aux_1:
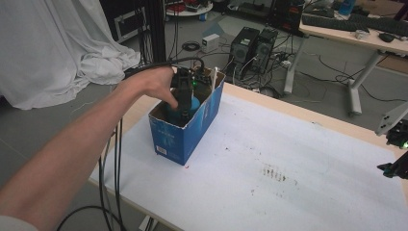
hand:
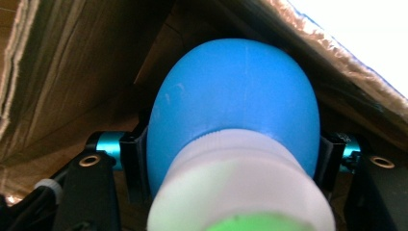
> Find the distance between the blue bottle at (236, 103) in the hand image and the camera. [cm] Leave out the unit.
6.5
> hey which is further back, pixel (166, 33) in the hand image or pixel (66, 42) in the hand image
pixel (166, 33) in the hand image
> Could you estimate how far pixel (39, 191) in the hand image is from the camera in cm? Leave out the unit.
6.1
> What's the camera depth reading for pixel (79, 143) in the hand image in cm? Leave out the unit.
10.6
